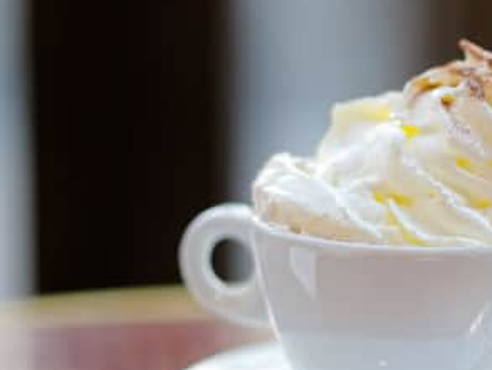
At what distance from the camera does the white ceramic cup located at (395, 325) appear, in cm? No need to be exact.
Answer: Its depth is about 64 cm.
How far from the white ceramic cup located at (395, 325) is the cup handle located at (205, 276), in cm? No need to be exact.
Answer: Best guess: 9 cm.
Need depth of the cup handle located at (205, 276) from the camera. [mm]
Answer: Roughly 702 mm.
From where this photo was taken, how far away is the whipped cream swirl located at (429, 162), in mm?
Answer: I'd estimate 661 mm.
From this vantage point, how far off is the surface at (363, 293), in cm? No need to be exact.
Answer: About 63 cm.
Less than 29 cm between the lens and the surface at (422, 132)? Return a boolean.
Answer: false
